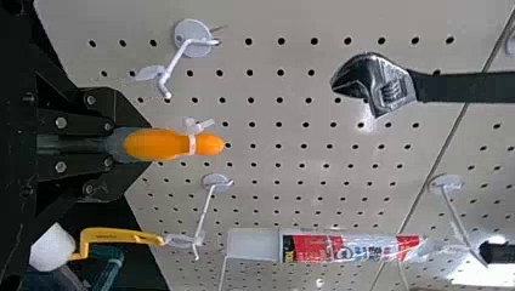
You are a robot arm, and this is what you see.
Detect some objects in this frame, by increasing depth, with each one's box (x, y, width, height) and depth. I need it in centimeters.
- black adjustable wrench: [330, 52, 185, 66], 16.0 cm
- white pegboard hook: [135, 19, 86, 80], 23.1 cm
- red and white package: [281, 229, 147, 34], 25.2 cm
- white pegboard hook: [429, 175, 59, 93], 31.9 cm
- white pegboard hook: [165, 173, 68, 88], 33.6 cm

